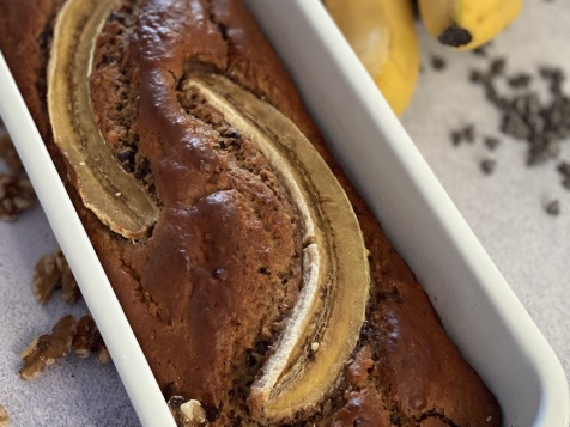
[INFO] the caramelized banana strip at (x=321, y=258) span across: 2.5 cm
